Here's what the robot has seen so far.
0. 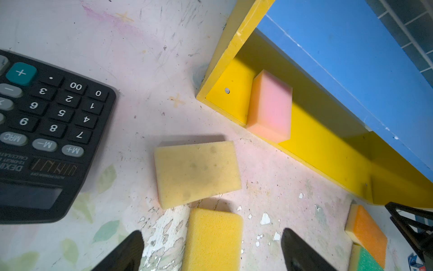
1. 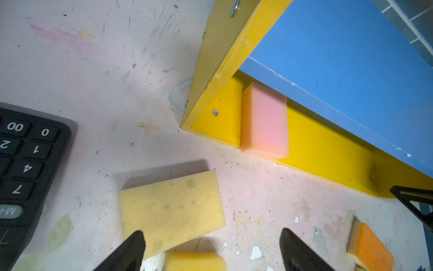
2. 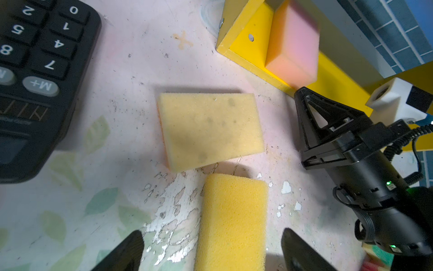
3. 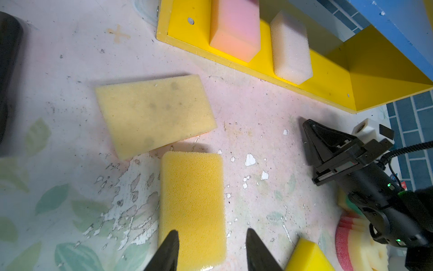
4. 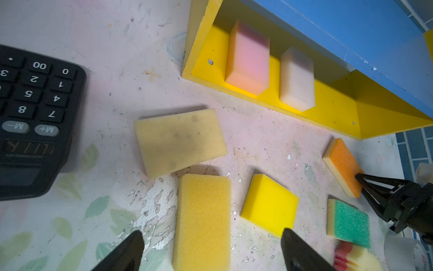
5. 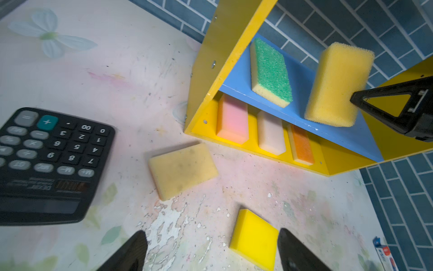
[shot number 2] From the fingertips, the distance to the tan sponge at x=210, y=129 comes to 0.093 meters.
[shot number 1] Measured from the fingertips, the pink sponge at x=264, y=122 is 0.176 meters away.
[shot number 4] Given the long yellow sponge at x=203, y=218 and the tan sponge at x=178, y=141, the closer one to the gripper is the long yellow sponge.
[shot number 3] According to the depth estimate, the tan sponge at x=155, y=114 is 0.163 meters from the camera.
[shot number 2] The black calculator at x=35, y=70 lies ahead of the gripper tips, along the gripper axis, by 0.054 meters.
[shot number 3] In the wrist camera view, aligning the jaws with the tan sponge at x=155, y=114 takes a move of 0.058 meters left and 0.044 meters up.
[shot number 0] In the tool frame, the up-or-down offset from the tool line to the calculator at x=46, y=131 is 0.036 meters up.
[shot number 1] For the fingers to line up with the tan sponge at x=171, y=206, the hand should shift 0.044 meters left.
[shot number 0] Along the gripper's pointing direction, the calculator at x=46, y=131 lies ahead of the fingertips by 0.078 meters.
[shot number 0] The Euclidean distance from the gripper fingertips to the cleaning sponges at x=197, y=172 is 0.110 meters.
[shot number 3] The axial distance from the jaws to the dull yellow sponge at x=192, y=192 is 0.063 meters.
